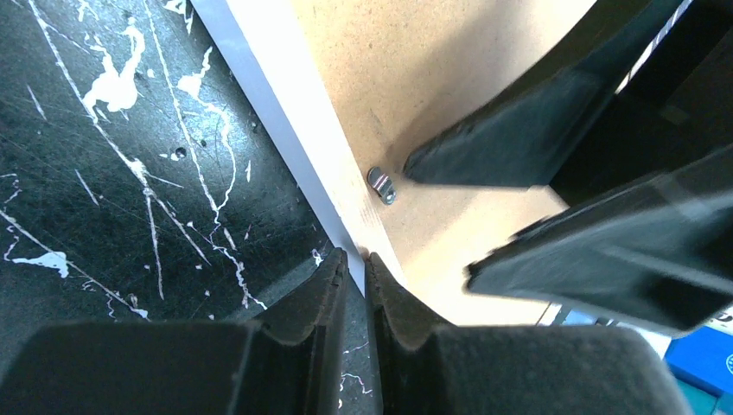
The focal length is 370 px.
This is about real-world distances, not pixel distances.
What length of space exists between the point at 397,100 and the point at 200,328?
125mm

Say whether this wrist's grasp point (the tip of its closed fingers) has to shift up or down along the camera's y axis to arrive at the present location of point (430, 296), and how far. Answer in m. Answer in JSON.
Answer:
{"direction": "down", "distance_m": 0.033}

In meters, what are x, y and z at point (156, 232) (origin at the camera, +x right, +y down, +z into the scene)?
(-0.060, 0.006, 0.109)

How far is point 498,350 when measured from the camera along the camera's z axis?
32mm

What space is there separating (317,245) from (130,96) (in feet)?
0.284

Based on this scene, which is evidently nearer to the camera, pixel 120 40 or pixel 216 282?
pixel 120 40

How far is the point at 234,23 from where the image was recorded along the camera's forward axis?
89 mm

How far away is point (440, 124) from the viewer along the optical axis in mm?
165

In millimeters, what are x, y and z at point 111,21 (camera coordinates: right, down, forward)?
(-57, -44, 85)

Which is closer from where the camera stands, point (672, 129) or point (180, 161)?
point (180, 161)

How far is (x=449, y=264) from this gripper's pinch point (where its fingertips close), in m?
0.093

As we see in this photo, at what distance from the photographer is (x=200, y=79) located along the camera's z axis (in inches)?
4.05

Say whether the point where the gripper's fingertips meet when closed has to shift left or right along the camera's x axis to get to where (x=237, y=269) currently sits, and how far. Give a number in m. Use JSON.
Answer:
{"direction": "left", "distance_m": 0.041}

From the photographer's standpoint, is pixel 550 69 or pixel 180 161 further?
pixel 550 69

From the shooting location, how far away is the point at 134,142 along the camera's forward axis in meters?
0.097

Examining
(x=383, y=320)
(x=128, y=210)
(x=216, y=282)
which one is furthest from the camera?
(x=216, y=282)

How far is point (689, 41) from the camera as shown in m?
0.132

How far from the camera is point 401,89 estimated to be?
14.3cm

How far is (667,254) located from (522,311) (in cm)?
26.1

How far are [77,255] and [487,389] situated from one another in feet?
0.356

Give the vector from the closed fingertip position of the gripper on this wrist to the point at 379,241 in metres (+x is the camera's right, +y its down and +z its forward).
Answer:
(0.010, -0.006, -0.001)

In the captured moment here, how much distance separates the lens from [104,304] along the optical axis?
10.6cm

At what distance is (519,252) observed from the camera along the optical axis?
0.100m

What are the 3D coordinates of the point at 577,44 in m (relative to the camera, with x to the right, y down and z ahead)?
(0.078, -0.060, 0.133)

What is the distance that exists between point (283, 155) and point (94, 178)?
2.13 inches

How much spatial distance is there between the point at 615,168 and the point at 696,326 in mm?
62

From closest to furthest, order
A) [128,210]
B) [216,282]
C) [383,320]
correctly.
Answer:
[383,320]
[128,210]
[216,282]
